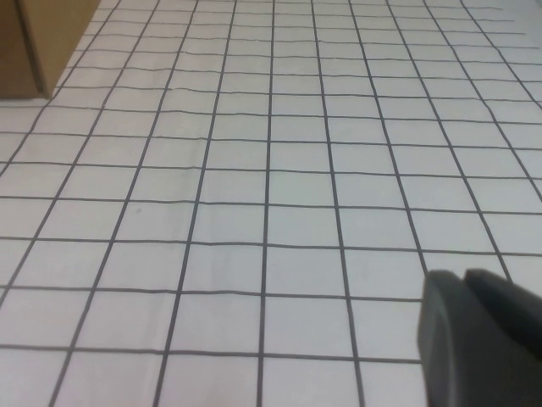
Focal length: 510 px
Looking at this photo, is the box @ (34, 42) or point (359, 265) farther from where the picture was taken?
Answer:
box @ (34, 42)
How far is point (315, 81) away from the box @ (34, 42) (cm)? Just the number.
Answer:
24.6
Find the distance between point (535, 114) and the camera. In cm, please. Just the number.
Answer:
44.8
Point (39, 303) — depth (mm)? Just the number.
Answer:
283
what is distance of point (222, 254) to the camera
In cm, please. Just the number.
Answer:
31.3
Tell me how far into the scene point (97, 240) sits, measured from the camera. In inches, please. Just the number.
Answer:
12.7
